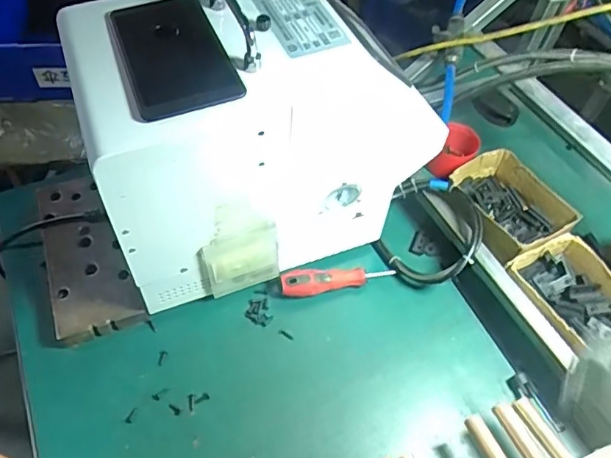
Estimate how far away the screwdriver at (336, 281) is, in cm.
63.2
